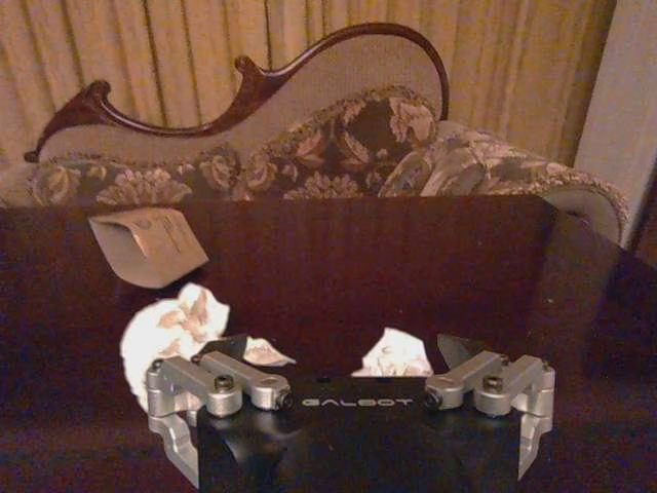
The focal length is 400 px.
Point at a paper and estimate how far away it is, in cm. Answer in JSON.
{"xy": [149, 245], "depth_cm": 33.0}
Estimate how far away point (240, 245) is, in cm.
41.4
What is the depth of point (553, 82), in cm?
217.3
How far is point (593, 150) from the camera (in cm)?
180.8
